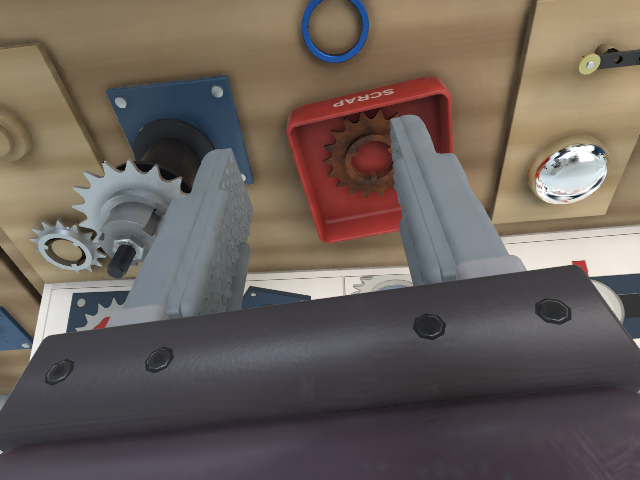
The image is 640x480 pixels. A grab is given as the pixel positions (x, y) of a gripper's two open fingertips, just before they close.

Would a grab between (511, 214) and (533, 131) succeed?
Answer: No

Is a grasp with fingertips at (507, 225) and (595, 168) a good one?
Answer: No

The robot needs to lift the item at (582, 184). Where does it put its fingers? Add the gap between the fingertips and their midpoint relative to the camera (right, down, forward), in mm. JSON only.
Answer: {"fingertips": [[521, 199], [615, 134]], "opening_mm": 79, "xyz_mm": [196, -57, 326]}

